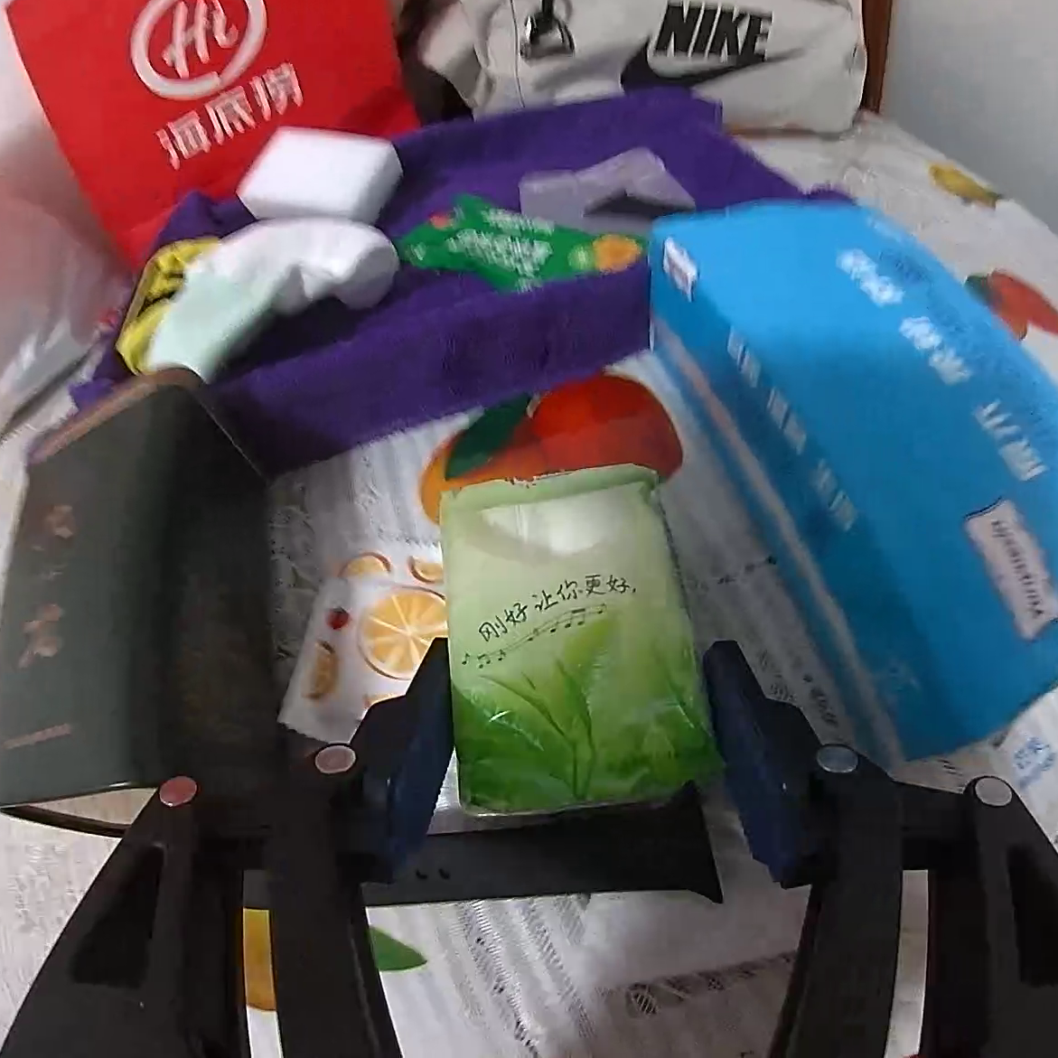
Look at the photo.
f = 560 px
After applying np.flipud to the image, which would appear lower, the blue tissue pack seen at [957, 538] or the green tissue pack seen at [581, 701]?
the blue tissue pack
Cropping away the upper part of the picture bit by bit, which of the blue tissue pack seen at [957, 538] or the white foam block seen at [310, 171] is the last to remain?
the blue tissue pack
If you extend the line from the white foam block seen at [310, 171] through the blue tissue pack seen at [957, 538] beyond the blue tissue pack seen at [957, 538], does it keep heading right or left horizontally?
right
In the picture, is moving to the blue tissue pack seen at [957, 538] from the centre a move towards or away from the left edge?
away from
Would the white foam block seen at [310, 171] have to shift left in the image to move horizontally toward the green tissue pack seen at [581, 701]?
no
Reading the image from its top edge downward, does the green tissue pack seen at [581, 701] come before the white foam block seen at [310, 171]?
no
